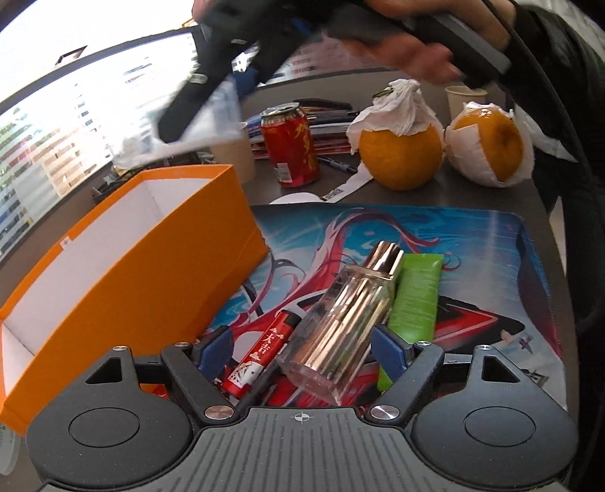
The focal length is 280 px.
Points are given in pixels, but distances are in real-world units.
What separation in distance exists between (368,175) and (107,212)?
35.0 cm

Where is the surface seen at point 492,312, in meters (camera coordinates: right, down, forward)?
(0.143, 0.039, 0.177)

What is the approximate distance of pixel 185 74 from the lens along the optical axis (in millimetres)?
490

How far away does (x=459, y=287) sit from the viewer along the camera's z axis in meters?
0.203

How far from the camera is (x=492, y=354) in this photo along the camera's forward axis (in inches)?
3.00

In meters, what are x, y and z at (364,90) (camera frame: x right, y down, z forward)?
(0.118, -0.332, 0.466)

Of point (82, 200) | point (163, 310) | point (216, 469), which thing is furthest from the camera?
point (82, 200)

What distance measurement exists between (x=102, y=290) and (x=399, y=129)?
29.2 cm

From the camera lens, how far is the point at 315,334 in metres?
0.171

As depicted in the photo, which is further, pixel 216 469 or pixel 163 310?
pixel 163 310

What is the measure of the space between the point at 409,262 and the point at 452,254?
47 mm

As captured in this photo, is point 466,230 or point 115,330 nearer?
point 115,330

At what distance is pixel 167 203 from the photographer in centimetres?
33.4

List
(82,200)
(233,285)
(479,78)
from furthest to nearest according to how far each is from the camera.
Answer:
(82,200) > (233,285) > (479,78)

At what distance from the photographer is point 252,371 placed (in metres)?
0.183

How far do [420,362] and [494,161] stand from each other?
0.900 ft

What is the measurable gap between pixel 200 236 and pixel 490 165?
302mm

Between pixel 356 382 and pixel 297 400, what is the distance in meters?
0.040

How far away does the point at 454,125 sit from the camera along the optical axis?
0.914ft

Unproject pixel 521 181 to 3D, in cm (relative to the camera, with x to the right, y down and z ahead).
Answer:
(26.6, -9.8, 25.9)

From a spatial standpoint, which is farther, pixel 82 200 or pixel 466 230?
pixel 82 200

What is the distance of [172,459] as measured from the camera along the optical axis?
40mm

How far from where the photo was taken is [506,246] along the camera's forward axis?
21.8 cm
